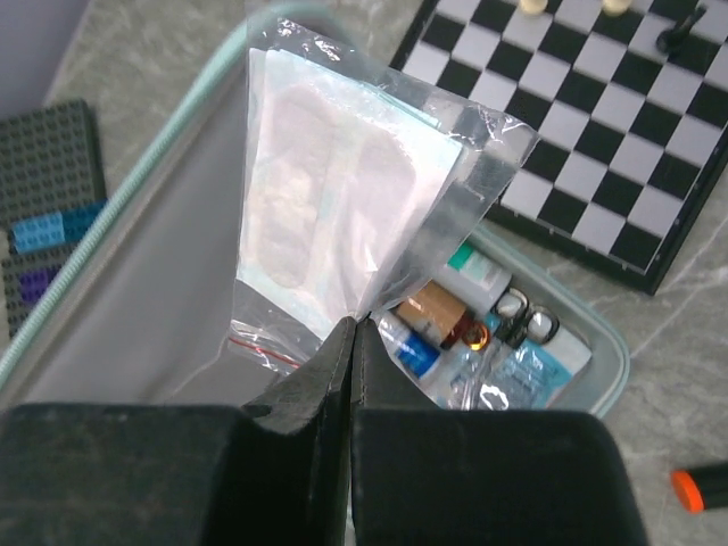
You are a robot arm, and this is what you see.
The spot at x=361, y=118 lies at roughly 0.12 m from the camera.
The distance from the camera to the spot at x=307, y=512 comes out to 0.06 m.
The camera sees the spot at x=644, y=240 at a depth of 0.40 m.
